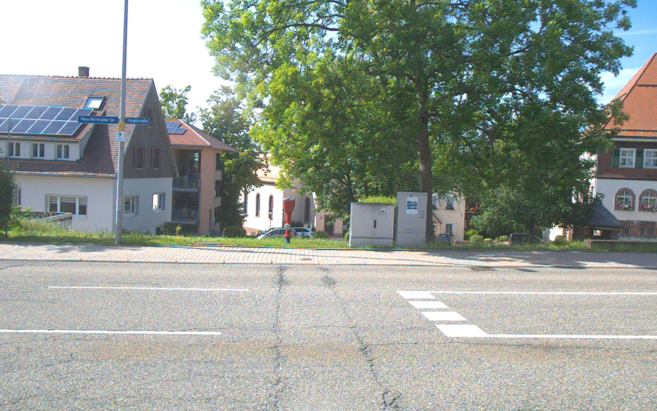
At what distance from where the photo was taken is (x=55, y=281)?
10.4 m

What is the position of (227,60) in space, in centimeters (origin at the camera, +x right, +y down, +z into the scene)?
(-280, -383, 1728)

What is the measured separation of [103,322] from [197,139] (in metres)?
57.8

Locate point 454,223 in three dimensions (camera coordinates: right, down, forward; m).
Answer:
(16.19, 2.23, 79.82)

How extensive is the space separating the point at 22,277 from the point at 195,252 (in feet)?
14.3

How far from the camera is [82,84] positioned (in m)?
43.2

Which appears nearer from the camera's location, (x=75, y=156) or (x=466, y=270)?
(x=466, y=270)

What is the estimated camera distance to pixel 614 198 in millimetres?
57521

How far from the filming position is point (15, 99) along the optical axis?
1674 inches

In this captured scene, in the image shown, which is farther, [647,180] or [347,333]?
[647,180]

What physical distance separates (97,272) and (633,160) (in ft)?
184

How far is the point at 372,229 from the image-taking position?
1612cm

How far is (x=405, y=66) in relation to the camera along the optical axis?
16.3 m

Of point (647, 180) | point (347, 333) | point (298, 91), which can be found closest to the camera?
point (347, 333)

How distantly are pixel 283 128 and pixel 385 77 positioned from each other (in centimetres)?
356

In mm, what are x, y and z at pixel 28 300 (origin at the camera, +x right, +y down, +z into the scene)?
(-4142, 1246, 8622)

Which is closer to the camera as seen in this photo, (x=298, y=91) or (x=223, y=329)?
(x=223, y=329)

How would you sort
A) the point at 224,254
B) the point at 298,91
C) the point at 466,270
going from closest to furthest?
the point at 466,270, the point at 224,254, the point at 298,91

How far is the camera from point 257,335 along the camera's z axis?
6930 millimetres

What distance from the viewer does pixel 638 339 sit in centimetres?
698

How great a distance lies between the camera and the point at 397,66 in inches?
642

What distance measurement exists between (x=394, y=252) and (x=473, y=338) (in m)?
8.33

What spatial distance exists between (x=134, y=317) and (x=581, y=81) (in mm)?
14496
